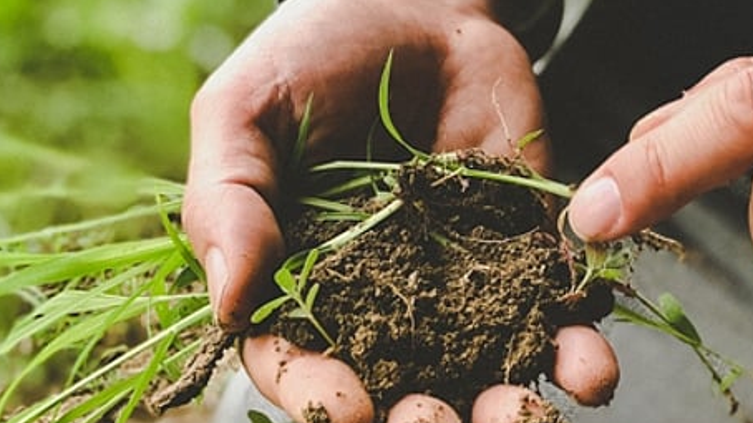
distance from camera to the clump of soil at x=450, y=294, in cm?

It's about 50.4 cm away.

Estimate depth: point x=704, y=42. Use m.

Around 0.617 m.

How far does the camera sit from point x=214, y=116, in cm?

About 53.5 cm from the camera.

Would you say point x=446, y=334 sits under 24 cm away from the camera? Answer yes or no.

no

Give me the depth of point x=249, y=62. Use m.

0.546 m or so.

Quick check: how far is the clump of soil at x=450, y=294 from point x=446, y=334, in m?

About 0.012 m, straight-line.

